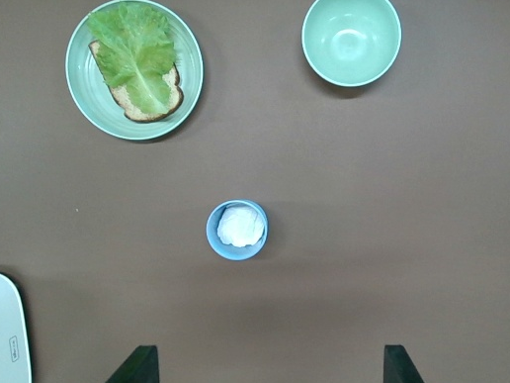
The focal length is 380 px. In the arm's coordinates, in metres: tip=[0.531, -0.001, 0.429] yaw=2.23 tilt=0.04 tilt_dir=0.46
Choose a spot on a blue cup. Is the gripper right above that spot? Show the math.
Blue cup: pixel (232, 253)
Going straight down, the gripper lands at: (292, 212)
Error right in the picture ≈ -0.086 m
Error up in the picture ≈ -0.051 m
Picture right, in the arm's axes = (cos(yaw), sin(yaw)) = (cos(2.23), sin(2.23)) = (-0.612, 0.790)
Picture up, in the arm's axes = (-sin(yaw), cos(yaw)) = (-0.790, -0.612)
Move = error right × picture right + error up × picture up = -0.086 × (-0.612, 0.790) + (-0.051) × (-0.790, -0.612) = (0.093, -0.037) m
Goal = tip + move = (0.531, -0.001) + (0.093, -0.037) = (0.624, -0.038) m
Length of the move = √(0.093² + (-0.037)²) = 0.100 m
Lined up (within 0.02 m)? 0.100 ≥ 0.02, so no
